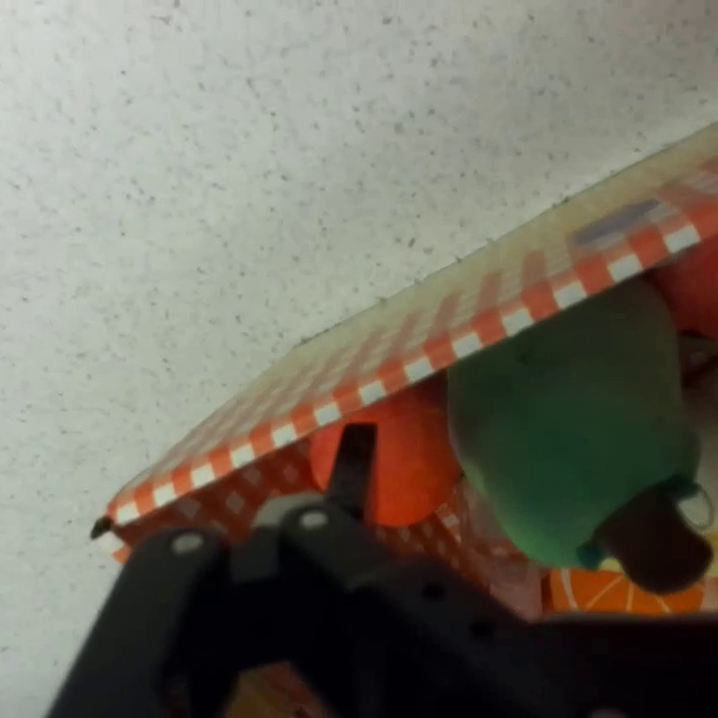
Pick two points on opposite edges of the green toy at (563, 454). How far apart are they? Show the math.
Actual size ~ 5.2 cm
Edges: (466, 474), (692, 428)
Apparent size = sqrt((692 - 466)**2 + (474 - 428)**2) = 231 px
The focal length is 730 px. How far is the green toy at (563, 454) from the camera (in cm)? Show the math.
Depth = focal length * actual size / apparent size = 730 * 5.2 / 231 = 16.4 cm
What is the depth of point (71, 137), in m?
0.216
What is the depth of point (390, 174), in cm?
22.1
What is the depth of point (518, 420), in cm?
15.9
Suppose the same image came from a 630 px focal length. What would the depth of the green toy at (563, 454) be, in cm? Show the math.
Depth = focal length * actual size / apparent size = 630 * 5.2 / 231 = 14.2 cm
